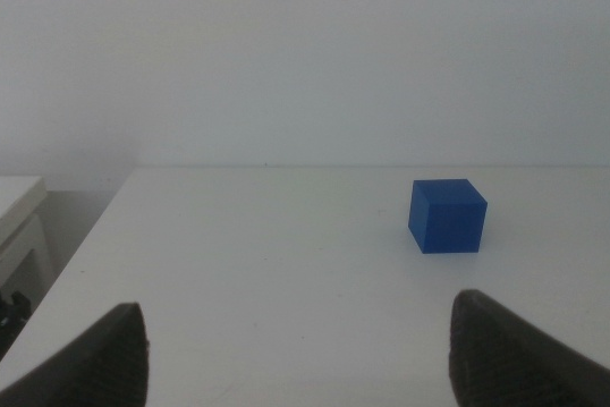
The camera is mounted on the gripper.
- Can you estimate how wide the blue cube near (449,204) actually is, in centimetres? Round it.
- Looks like 7 cm.
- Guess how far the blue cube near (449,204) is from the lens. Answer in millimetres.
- I'd estimate 440 mm.
